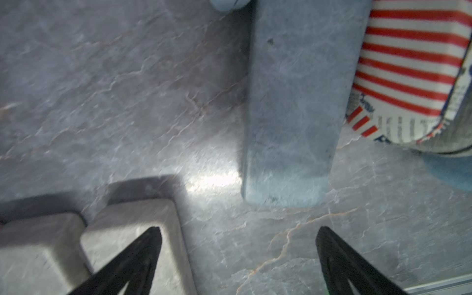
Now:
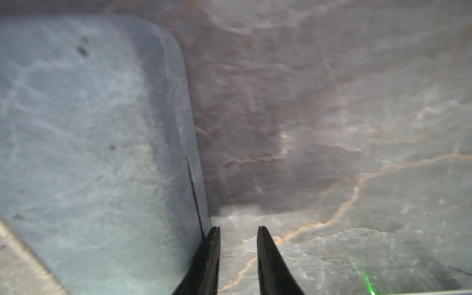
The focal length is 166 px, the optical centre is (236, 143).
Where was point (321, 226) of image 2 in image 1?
[275, 260]
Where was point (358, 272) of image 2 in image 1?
[308, 287]
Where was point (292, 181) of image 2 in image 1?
[252, 237]
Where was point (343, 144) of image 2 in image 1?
[273, 216]
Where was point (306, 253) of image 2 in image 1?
[271, 278]
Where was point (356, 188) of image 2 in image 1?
[287, 236]
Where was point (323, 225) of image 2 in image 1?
[276, 259]
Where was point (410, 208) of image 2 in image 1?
hidden
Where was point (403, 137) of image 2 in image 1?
[301, 210]
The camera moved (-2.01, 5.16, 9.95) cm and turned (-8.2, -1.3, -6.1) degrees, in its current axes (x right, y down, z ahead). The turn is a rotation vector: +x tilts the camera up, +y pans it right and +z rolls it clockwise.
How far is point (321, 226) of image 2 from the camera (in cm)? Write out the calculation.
Match in image 1: (275, 260)
Lens distortion: small, but non-square pixels can throw off triangulation
Depth by eye ≈ 11.5 cm
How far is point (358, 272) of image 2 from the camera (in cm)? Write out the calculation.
Match in image 1: (308, 287)
Lens distortion: small, but non-square pixels can throw off triangulation
Depth by eye ≈ 13.9 cm
